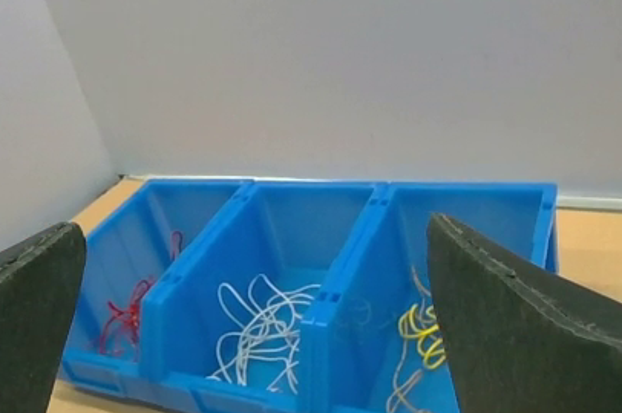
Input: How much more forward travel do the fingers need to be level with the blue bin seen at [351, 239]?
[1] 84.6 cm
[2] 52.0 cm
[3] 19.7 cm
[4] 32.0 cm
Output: 3
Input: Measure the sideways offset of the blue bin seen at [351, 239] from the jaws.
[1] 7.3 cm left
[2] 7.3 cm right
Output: 2
